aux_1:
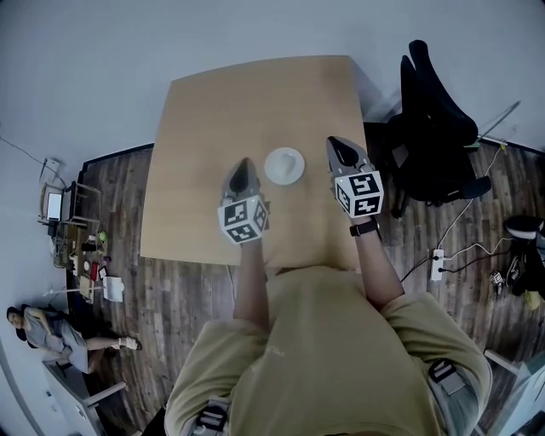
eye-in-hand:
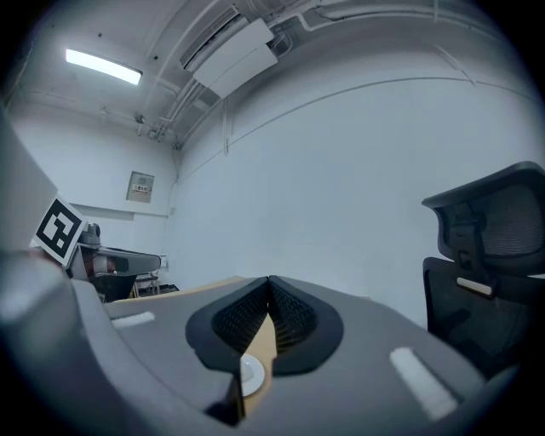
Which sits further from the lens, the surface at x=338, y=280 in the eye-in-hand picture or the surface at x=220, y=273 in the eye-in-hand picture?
The surface at x=220, y=273 in the eye-in-hand picture.
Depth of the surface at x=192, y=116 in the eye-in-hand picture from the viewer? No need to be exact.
Approx. 1.65 meters.
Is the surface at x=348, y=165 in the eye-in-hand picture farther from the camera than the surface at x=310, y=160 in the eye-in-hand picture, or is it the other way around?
The surface at x=310, y=160 in the eye-in-hand picture.
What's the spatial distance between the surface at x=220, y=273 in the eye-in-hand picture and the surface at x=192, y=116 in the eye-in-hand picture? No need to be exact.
Approx. 2.45 meters.
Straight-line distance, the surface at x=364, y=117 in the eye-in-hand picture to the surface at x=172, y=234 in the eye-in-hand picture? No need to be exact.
Approx. 3.06 meters.
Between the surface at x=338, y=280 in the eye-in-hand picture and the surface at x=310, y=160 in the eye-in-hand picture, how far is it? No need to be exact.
Approx. 0.77 meters.
